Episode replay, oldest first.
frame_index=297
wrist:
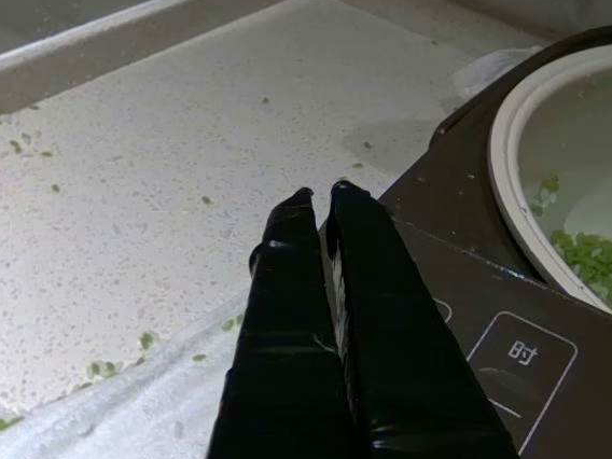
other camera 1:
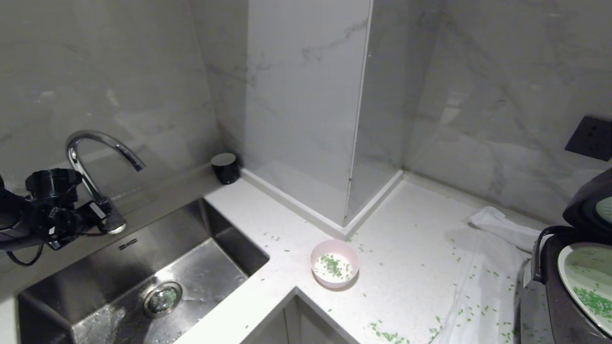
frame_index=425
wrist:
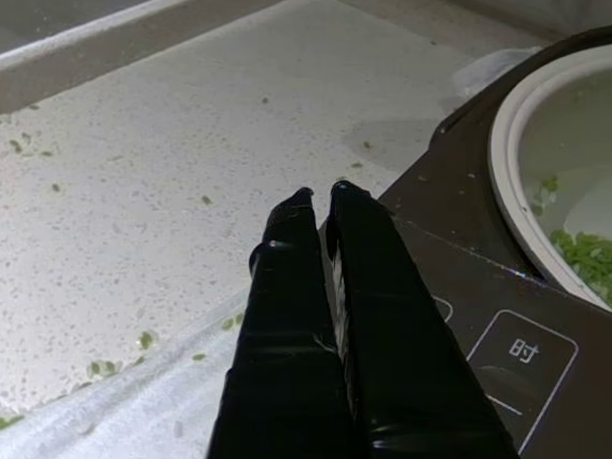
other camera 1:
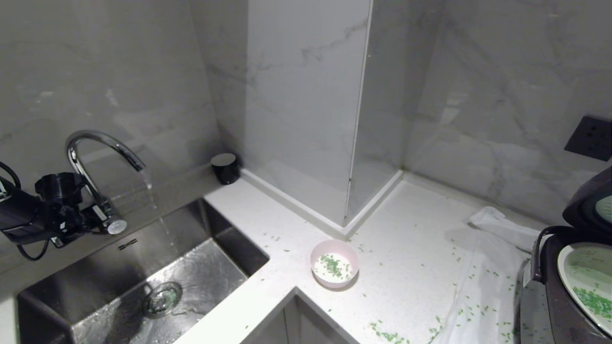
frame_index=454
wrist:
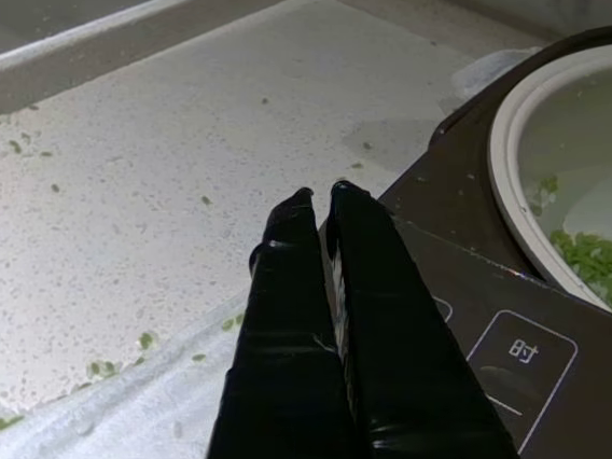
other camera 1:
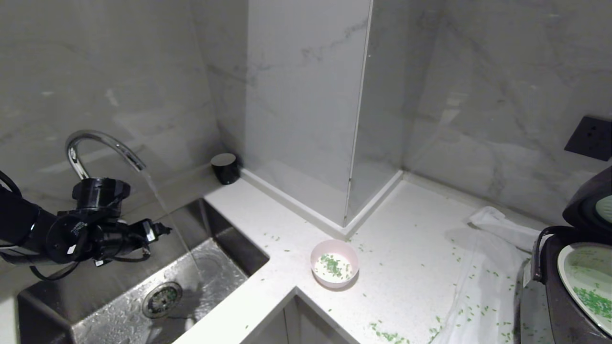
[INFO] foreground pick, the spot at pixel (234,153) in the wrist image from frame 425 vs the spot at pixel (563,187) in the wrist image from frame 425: spot at pixel (563,187) in the wrist image from frame 425
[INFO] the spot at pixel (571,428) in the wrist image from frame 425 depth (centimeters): 13.9
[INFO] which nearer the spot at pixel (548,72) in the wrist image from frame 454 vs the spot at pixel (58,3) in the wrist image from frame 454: spot at pixel (548,72) in the wrist image from frame 454
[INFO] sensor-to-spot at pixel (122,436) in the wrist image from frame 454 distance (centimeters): 33.7
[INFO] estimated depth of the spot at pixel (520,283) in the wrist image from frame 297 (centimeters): 16.6
